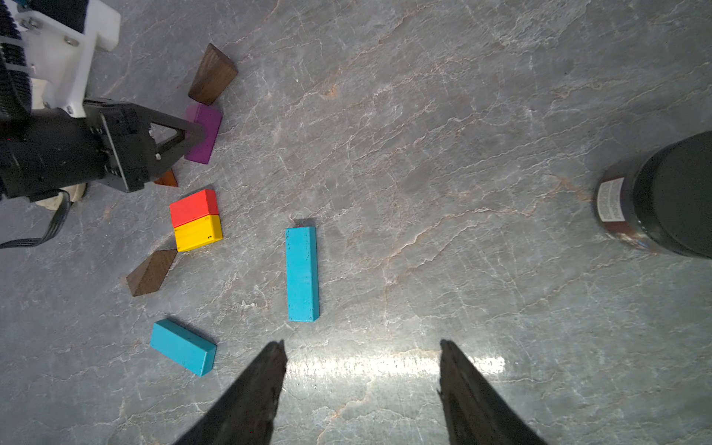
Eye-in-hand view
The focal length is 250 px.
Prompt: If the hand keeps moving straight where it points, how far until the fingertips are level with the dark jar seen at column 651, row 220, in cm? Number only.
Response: 7.4

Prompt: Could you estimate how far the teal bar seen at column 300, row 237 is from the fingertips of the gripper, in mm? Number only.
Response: 178

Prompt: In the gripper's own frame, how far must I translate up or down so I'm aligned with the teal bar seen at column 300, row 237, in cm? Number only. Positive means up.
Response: -4.5

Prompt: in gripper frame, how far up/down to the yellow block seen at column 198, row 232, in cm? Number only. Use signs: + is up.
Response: -5.9

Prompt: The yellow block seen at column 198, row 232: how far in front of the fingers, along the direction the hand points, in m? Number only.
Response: 0.195

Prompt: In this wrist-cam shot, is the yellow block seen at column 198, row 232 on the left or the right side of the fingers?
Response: left

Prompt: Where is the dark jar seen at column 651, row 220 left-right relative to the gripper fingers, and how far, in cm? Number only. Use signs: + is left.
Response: -17.8

